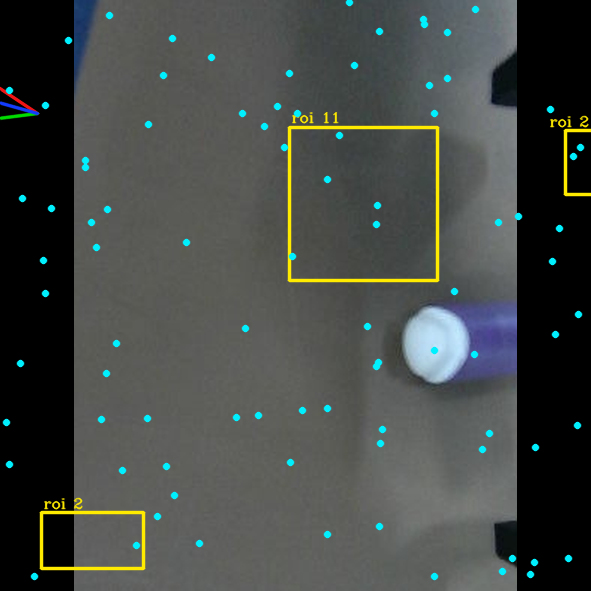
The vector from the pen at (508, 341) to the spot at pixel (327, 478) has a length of 5.1 centimetres.
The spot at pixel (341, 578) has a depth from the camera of 13.0 centimetres.
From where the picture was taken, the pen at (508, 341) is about 15.1 centimetres away.
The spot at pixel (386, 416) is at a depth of 14.0 centimetres.
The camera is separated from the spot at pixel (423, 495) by 14.2 centimetres.
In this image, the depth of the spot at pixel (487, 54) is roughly 16.4 centimetres.
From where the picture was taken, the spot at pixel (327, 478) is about 13.1 centimetres away.
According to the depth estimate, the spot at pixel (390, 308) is 14.3 centimetres from the camera.
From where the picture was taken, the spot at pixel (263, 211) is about 13.0 centimetres away.
